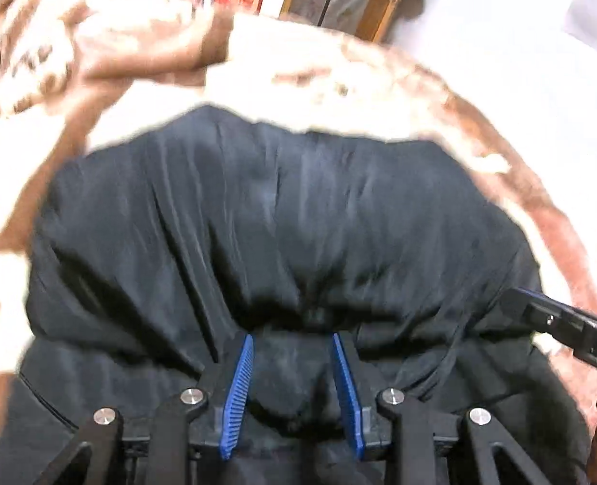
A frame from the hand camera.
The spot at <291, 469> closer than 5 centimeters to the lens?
Nope.

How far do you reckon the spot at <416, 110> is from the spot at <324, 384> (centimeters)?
Roughly 64.0 centimeters.

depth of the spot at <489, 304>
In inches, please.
Roughly 8.2 inches.

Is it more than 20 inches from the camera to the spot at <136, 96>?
Nope.

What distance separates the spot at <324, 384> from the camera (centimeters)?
Roughly 15.7 centimeters.

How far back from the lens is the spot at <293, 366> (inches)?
Roughly 6.3 inches.

